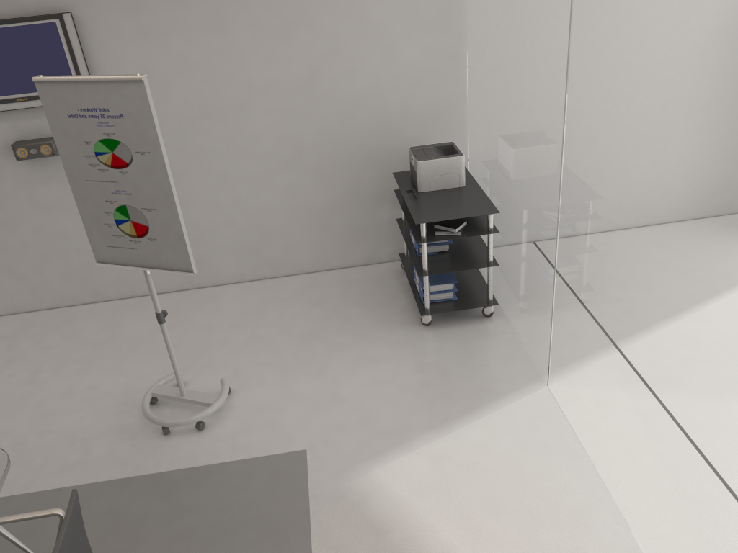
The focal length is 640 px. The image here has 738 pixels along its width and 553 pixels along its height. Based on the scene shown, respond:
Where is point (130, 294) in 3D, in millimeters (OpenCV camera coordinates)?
(-2013, 155, 5401)

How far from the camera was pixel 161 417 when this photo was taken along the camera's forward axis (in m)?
4.04

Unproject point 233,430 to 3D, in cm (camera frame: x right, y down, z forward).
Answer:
(-82, 94, 387)

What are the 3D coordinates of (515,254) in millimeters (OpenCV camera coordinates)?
(974, -146, 4246)

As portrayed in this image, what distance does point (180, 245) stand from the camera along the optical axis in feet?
11.2

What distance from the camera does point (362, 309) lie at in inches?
194

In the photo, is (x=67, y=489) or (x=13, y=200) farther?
(x=13, y=200)

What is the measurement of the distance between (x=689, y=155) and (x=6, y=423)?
4184mm

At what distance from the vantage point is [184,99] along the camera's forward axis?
4.68 m

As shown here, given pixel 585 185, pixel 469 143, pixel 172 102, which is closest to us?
pixel 585 185

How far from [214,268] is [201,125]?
1214mm

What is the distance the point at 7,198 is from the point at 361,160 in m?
2.72

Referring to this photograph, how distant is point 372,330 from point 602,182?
7.41 feet

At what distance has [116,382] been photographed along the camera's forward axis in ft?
14.4

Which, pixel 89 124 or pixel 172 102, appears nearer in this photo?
pixel 89 124

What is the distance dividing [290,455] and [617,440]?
176 cm

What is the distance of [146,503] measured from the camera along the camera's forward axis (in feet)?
11.3

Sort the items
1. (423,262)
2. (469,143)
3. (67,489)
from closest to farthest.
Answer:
(67,489) → (423,262) → (469,143)

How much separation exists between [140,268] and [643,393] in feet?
8.67

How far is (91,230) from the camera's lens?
3.56 metres

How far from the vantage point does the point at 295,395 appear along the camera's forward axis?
4109 millimetres

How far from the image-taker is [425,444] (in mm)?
3633

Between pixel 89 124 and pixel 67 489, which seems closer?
pixel 89 124
